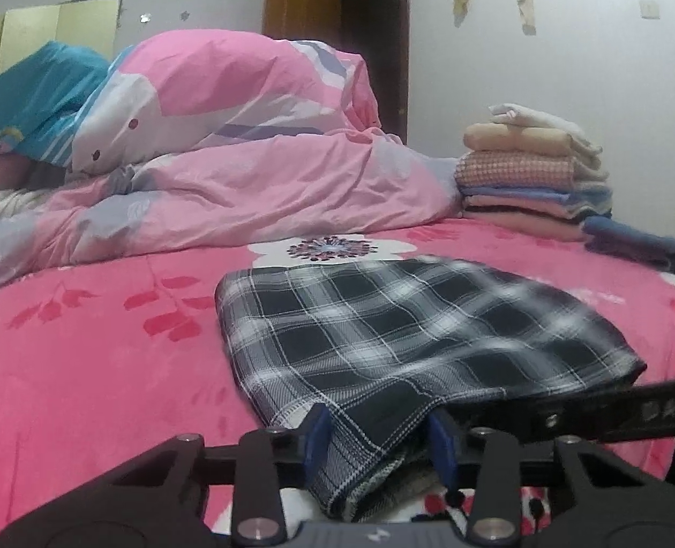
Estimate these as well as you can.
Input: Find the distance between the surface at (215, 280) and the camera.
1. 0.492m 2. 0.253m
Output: 1
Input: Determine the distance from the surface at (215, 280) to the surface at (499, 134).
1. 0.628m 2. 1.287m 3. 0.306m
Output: 1
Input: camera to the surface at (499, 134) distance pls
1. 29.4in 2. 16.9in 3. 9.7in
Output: 1
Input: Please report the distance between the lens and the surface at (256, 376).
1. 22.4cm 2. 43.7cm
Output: 1
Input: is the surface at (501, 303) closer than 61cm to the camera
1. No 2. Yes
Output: 2
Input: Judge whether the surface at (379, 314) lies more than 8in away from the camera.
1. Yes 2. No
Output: 1
